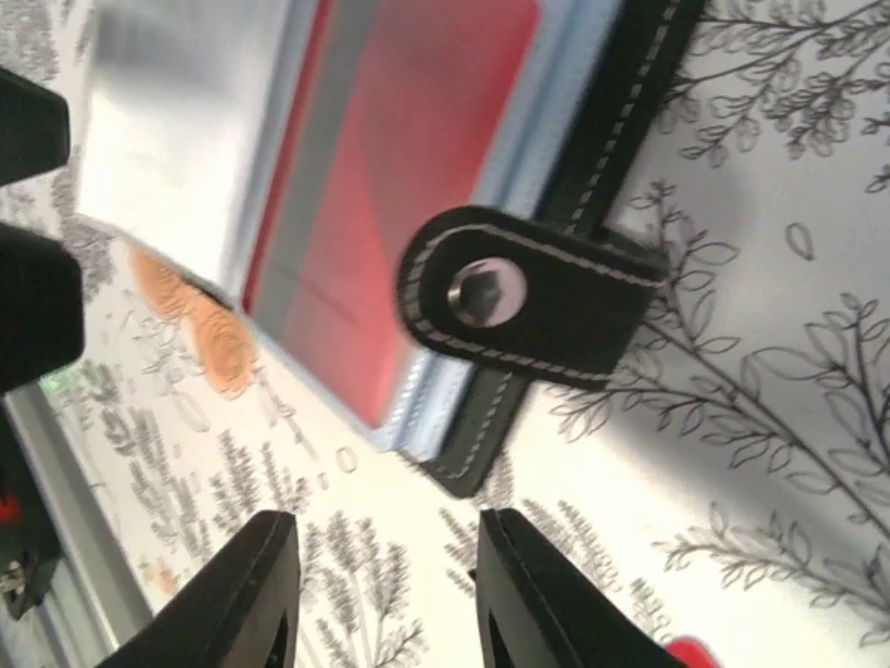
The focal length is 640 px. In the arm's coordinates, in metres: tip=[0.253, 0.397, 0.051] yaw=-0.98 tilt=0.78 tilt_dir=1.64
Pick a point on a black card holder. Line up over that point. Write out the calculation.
Black card holder: pixel (526, 351)
Spot straight below the gripper: (532, 474)
Error right in the image ≈ 0.016 m
Error up in the image ≈ 0.029 m
Image right, in the arm's axes = (cos(yaw), sin(yaw)) = (cos(-0.98), sin(-0.98)) = (0.557, -0.830)
Image up, in the arm's axes = (-sin(yaw), cos(yaw)) = (0.830, 0.557)
Move = error right × image right + error up × image up = 0.016 × (0.557, -0.830) + 0.029 × (0.830, 0.557) = (0.033, 0.003) m
Target = tip + move = (0.253, 0.397) + (0.033, 0.003) = (0.286, 0.400) m
Length of the move = √(0.033² + 0.003²) = 0.033 m
Lined up before the move (within 0.02 m)? 0.033 ≥ 0.02, so no
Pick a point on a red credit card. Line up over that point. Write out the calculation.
Red credit card: pixel (421, 38)
Spot straight below the gripper: (532, 474)
Error right in the image ≈ -0.014 m
Error up in the image ≈ 0.083 m
Image right, in the arm's axes = (cos(yaw), sin(yaw)) = (cos(-0.98), sin(-0.98)) = (0.557, -0.830)
Image up, in the arm's axes = (-sin(yaw), cos(yaw)) = (0.830, 0.557)
Move = error right × image right + error up × image up = -0.014 × (0.557, -0.830) + 0.083 × (0.830, 0.557) = (0.061, 0.058) m
Target = tip + move = (0.253, 0.397) + (0.061, 0.058) = (0.314, 0.455) m
Length of the move = √(0.061² + 0.058²) = 0.084 m
Lined up before the move (within 0.02 m)? 0.084 ≥ 0.02, so no
